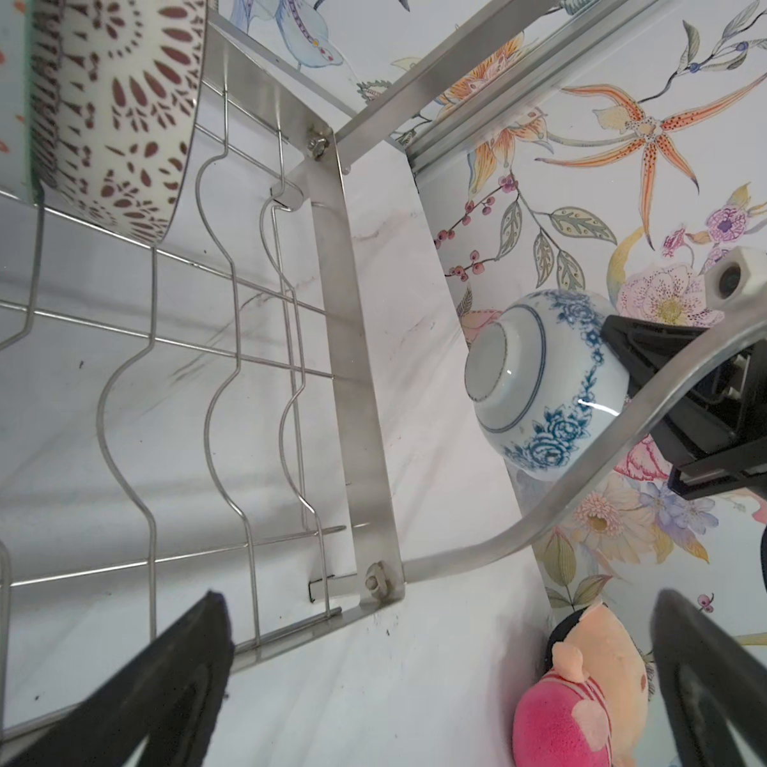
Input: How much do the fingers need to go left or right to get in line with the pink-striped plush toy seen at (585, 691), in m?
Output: 0.120 m to the right
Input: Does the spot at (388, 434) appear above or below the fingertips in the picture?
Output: above
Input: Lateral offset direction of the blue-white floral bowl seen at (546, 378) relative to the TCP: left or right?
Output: right
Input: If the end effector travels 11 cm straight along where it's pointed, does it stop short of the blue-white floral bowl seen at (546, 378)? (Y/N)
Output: Y
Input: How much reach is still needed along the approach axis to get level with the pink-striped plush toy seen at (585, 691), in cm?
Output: about 14.5 cm
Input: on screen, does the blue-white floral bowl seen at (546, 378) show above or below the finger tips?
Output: above
